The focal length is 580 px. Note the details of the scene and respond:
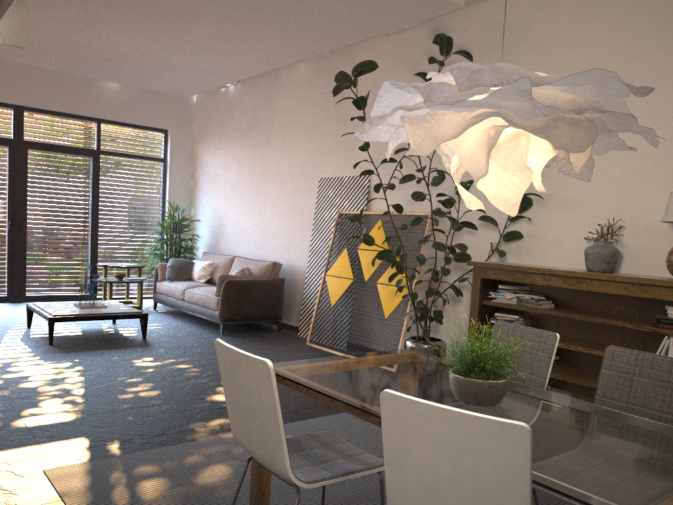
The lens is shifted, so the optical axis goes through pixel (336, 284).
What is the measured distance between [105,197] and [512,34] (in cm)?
693

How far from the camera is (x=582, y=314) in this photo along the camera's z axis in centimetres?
436

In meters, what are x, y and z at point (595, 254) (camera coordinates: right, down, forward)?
(1.91, -0.22, 4.29)

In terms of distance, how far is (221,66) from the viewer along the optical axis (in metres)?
7.67

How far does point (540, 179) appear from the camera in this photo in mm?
2242

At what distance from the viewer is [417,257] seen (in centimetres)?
517

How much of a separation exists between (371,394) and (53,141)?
843 cm

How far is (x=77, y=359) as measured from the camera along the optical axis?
552 centimetres

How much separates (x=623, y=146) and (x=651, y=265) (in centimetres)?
227

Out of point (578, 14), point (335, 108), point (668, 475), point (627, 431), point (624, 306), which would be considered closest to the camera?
point (668, 475)

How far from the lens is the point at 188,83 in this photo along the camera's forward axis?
8.68 metres

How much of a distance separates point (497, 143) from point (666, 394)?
4.22 feet

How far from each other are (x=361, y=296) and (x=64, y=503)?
159 inches

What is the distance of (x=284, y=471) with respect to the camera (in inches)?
78.7

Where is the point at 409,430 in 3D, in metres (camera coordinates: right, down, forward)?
(0.20, 0.40, 1.60)

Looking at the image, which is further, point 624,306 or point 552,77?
point 624,306

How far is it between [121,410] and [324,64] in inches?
197

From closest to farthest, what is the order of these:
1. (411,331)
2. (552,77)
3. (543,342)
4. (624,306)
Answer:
1. (552,77)
2. (543,342)
3. (624,306)
4. (411,331)

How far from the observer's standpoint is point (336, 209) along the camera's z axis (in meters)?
7.03

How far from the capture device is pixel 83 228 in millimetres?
9347

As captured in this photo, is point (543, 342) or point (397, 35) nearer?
point (543, 342)

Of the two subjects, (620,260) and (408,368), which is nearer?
(408,368)

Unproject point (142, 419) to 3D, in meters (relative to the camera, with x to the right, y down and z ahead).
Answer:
(-1.32, 0.92, 3.96)
